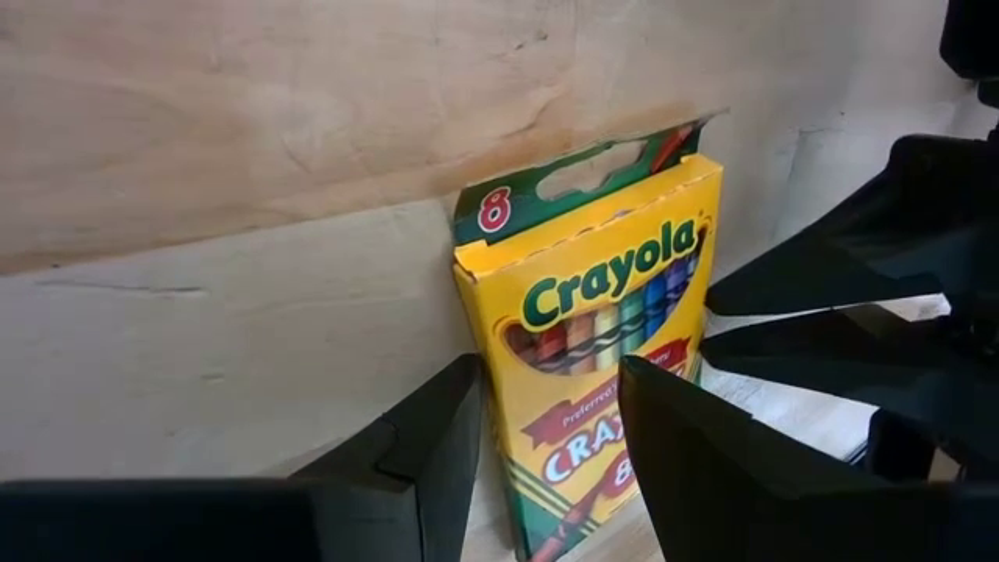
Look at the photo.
How far left/right must the TCP travel to sit in line with the yellow-and-green Crayola crayon box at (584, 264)?
Right: 0.7 cm

How far away does the yellow-and-green Crayola crayon box sit from the point where this was shot?
Roughly 10.5 cm

